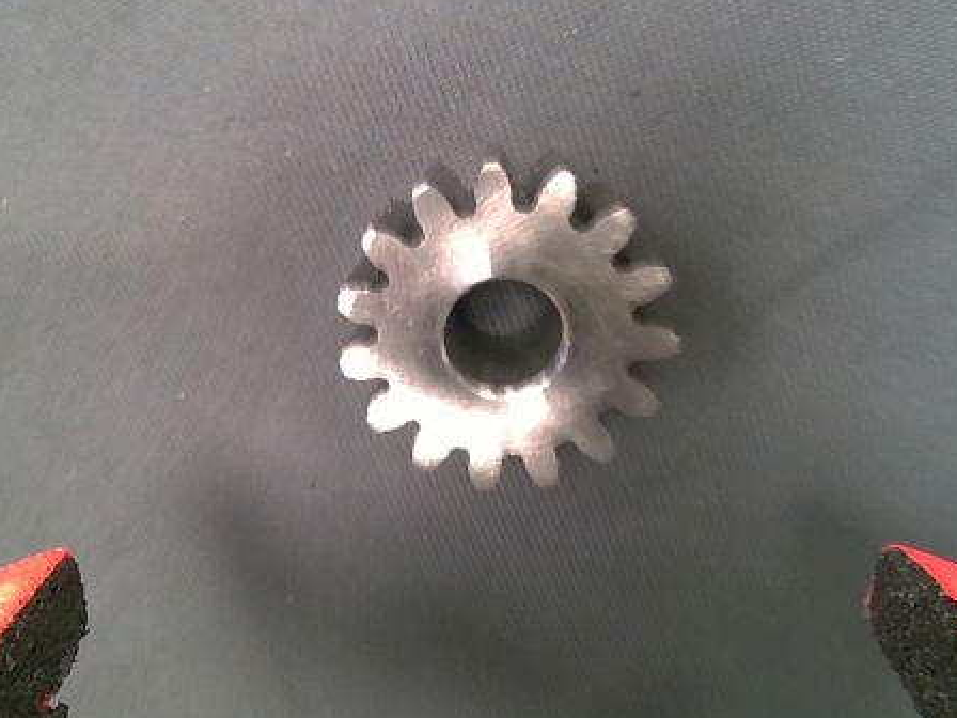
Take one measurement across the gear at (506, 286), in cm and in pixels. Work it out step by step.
True size ≈ 3.7 cm
Opposite edges: (502, 169), (513, 455)
Size in pixels = √((513 − 502)² + (455 − 169)²) = 286 px
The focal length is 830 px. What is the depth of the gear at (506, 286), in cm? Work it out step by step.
Depth = focal length × true size ÷ size in pixels = 830 × 3.7 ÷ 286 = 10.7 cm
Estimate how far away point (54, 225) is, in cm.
12.6
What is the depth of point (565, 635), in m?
0.146
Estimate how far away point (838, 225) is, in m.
0.117
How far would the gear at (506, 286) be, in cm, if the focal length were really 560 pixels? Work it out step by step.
Depth = focal length × true size ÷ size in pixels = 560 × 3.7 ÷ 286 = 7.2 cm
